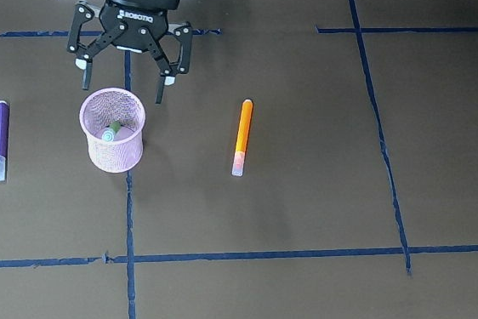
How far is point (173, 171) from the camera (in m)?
0.89
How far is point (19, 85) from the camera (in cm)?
94.6
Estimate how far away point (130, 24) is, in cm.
69.6
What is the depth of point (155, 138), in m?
0.91
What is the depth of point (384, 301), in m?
0.83
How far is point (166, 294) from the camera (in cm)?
81.5
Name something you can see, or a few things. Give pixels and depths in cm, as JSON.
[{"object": "orange highlighter pen", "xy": [246, 120], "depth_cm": 92.7}, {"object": "pink mesh pen holder", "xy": [113, 118], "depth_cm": 90.6}, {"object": "purple highlighter pen", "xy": [2, 129], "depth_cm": 90.2}]
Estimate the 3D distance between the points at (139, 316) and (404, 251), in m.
0.40
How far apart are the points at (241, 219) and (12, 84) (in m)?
0.43
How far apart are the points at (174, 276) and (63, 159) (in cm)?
24.6
